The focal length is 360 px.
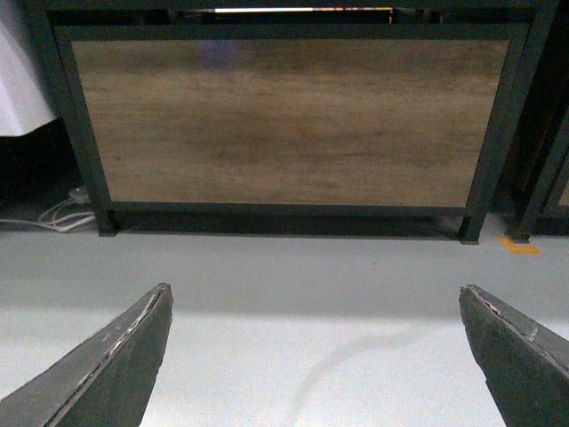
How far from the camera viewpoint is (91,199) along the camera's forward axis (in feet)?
3.314

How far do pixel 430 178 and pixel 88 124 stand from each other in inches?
34.84

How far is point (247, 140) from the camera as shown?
890mm

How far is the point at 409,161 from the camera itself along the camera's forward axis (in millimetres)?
898

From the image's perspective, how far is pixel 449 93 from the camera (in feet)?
2.658

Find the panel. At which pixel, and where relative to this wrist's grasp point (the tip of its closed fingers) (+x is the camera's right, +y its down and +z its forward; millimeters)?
[285,119], offset (-5, -260, 756)

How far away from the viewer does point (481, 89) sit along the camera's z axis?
0.802 metres

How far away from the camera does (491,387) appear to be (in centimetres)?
8.7

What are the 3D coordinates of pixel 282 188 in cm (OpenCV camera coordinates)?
(-0.6, -8.0, 95.8)

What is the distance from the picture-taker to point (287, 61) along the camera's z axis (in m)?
0.788

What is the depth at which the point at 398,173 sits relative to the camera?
91.7 centimetres

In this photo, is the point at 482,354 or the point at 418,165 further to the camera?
the point at 418,165

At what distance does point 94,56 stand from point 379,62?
64.4 cm

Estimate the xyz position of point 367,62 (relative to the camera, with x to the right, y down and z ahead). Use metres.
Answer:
(0.184, -0.345, 0.782)

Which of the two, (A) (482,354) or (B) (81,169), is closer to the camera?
(A) (482,354)

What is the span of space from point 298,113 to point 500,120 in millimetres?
480

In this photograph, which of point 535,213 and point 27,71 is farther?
point 535,213

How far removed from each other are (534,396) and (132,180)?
3.346 ft
